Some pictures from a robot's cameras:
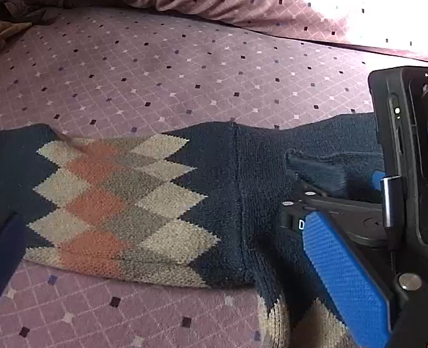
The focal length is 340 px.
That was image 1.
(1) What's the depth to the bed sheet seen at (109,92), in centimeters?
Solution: ~41.8cm.
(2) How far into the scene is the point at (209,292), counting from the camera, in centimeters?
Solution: ~24.4cm.
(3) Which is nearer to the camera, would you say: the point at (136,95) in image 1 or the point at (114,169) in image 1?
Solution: The point at (114,169) in image 1.
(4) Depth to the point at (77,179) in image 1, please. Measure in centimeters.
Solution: ~28.3cm.
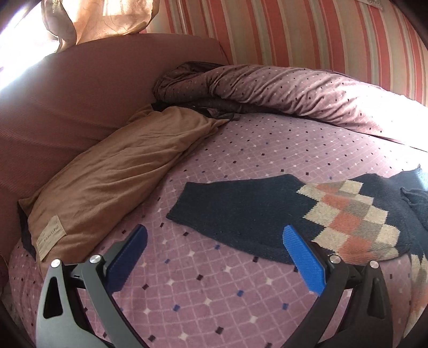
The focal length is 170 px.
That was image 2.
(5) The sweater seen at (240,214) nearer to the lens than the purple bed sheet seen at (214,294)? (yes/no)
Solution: No.
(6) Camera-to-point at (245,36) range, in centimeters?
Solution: ~107.2cm.
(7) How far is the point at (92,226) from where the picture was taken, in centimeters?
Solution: ~20.7cm.
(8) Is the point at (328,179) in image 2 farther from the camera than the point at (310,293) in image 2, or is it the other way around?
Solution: The point at (328,179) in image 2.
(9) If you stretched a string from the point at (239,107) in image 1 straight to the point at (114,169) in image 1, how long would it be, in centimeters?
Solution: ~18.3cm.
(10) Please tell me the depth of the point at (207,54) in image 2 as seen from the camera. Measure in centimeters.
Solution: ~102.6cm.
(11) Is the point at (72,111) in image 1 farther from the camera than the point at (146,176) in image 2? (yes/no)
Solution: Yes.
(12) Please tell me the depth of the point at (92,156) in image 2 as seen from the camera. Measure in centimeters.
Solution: ~35.7cm.
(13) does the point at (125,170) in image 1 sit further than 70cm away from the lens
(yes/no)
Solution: No.
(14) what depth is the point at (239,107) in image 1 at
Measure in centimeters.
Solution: ~41.2cm.
